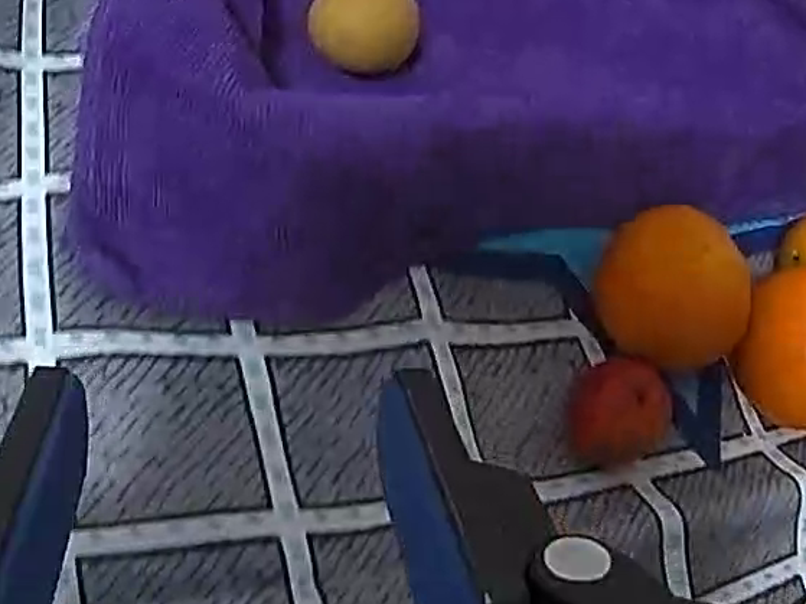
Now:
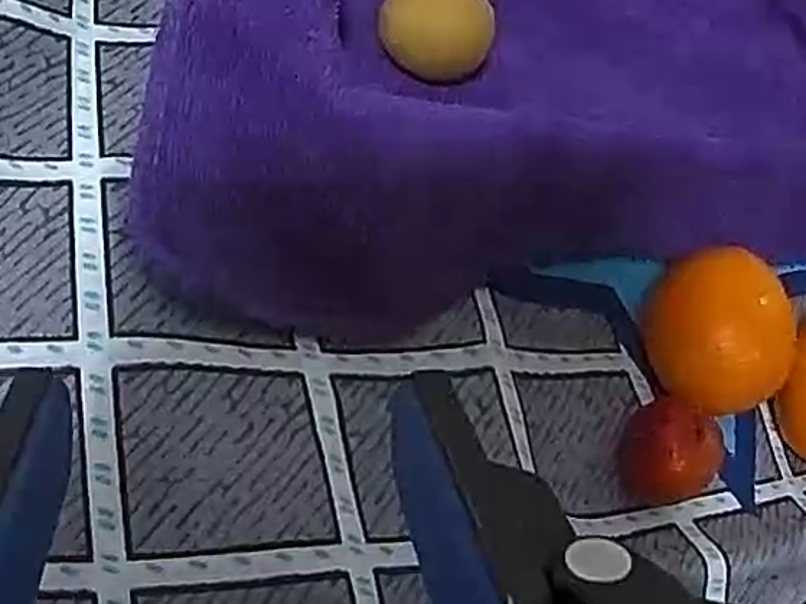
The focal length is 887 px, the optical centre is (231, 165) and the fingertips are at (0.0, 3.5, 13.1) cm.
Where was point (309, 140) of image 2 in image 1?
[225, 142]
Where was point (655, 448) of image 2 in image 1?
[607, 409]
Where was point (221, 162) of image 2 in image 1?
[147, 170]
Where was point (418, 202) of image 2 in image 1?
[342, 191]
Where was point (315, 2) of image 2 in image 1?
[223, 14]
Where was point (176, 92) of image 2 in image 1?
[104, 110]
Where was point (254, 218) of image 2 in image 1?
[182, 218]
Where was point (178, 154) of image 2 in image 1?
[109, 166]
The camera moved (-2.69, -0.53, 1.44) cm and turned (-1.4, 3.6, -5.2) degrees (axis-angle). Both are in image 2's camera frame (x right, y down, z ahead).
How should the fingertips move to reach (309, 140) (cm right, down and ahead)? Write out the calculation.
Match in image 1: (225, 142)
Lens distortion: small
Without the rotation = (225, 142) rotated by (1.4, -3.6, 5.2) degrees = (172, 117)
Parallax in x = 172 - 309 = -137 px
Pixels from centre = 172 - 231 = -59 px
Depth = (focal length · move right - pixels from centre · move ahead) / parallax = (887 · (-2.69) - (-59) · 1.44) / (-137) = (-2386.03 - (-84.96)) / (-137) = -2301.07 / (-137) = 16.8 cm
Right of the camera = (x - centre x) · depth / focal length = (309 - 231) · 16.8 / 887 = 1.5 cm
Down from the camera = (y - centre y) · depth / focal length = (140 - 165) · 16.8 / 887 = -0.5 cm
Offset = (right, down, depth) - fingertips = (1.5, -0.5, 16.8) - (0.0, 3.5, 13.1) = (1.5, -4.0, 3.7) cm
Between the fingers? no
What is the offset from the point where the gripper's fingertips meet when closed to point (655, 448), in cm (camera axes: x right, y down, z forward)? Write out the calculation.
Match in image 1: (607, 409)
Lens distortion: too large to triangulate
Depth by eye ≈ 16.0 cm
Right of the camera ≈ 8.7 cm
Down from the camera ≈ 5.8 cm
Offset = (right, down, depth) - fingertips = (8.7, 5.8, 16.0) - (0.0, 3.5, 13.1) = (8.7, 2.3, 2.9) cm
Between the fingers? no
